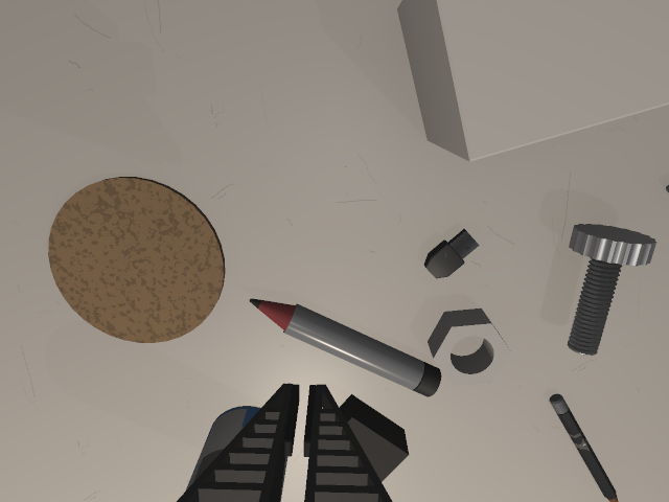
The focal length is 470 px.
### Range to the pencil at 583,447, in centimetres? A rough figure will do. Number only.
30

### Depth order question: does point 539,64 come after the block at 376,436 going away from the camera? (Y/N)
N

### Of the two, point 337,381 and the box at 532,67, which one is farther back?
point 337,381

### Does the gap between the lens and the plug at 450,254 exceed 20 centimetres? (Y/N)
Y

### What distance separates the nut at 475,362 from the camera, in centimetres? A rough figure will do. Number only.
28

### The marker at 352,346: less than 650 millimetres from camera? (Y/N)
Y

